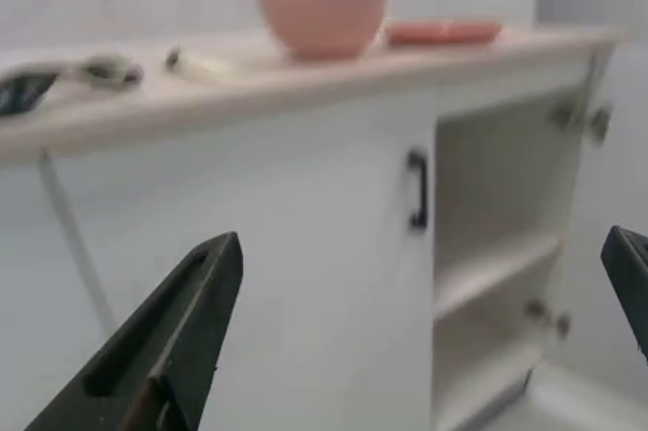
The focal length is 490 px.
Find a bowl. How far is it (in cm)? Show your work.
Position in the image: (324, 25)
Edges: (270, 28), (378, 28)
Apparent size = 378 - 270 = 108 px
Actual size ~ 11.8 cm
Depth = focal length * actual size / apparent size = 490 * 11.8 / 108 = 53.5 cm
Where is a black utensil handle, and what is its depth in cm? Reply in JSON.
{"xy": [418, 156], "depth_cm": 57.6}
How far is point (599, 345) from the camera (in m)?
0.966
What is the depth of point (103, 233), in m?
0.384
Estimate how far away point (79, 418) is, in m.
0.072
